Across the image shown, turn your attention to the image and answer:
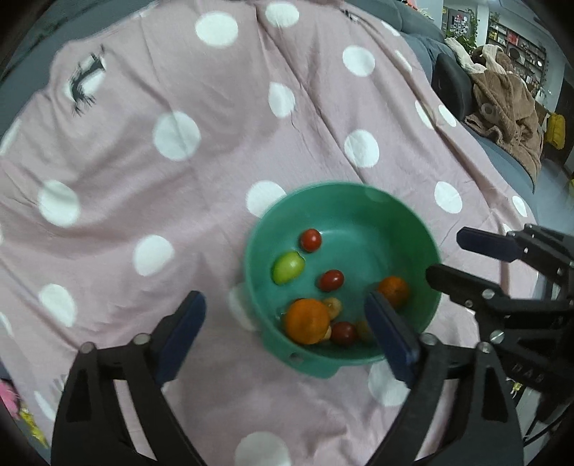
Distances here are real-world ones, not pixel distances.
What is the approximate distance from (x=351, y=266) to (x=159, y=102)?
33.4 cm

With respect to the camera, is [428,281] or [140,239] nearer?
[428,281]

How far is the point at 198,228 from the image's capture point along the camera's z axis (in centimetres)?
32.4

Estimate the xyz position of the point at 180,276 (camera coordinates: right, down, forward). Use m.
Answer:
(-0.142, 0.056, 0.267)

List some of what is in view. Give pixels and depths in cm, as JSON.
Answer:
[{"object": "large orange", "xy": [308, 321], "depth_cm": 18.6}, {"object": "green fruit", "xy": [287, 267], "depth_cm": 25.6}, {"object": "green bowl", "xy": [362, 200], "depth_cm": 27.0}, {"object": "smaller orange", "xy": [393, 291], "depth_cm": 21.8}]

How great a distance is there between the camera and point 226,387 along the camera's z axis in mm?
199

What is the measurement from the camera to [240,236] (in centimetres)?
32.2

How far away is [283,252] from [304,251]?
0.097 feet

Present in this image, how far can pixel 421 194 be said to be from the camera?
0.34 m

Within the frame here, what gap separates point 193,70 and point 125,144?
0.438ft

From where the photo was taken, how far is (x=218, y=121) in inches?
11.18

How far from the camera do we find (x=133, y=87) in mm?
180

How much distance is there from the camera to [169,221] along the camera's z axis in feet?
0.99

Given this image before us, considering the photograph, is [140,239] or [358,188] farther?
[140,239]

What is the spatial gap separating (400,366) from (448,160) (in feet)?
1.48

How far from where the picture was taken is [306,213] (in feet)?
0.92

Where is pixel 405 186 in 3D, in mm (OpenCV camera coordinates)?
(215, -86, 352)

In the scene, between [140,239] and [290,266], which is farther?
[140,239]
